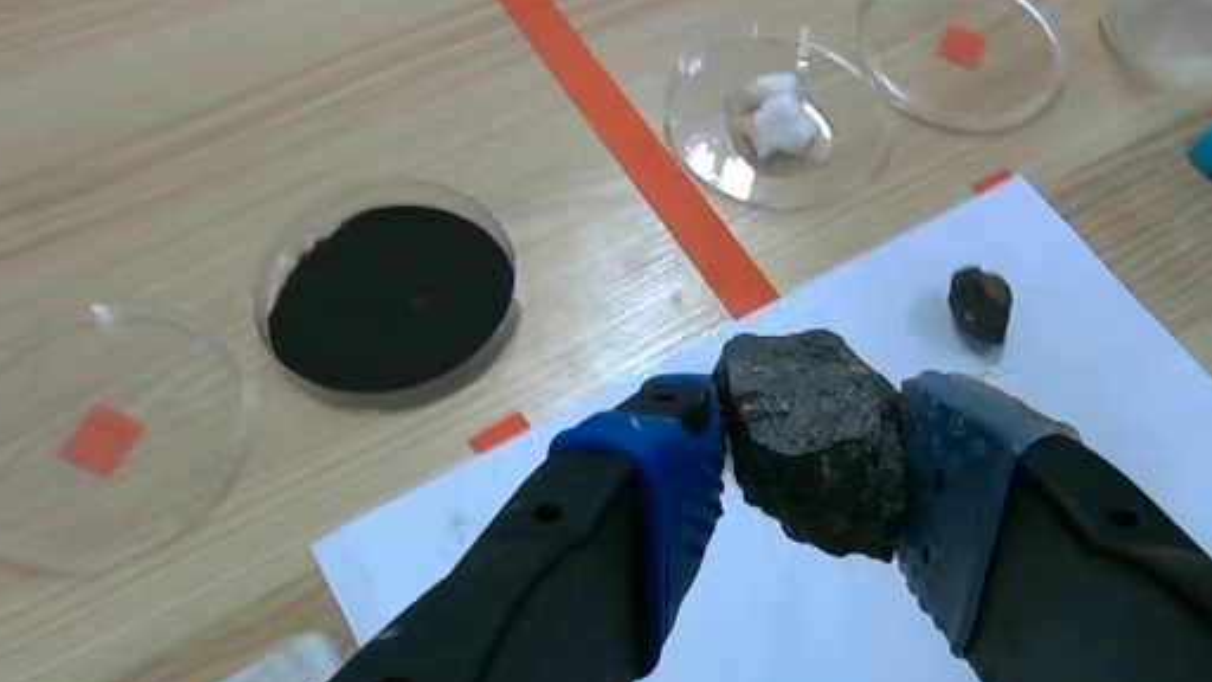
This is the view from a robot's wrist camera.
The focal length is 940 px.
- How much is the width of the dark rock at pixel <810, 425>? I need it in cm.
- ~2.8 centimeters
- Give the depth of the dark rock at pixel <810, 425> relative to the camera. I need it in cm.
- ~14.6 centimeters
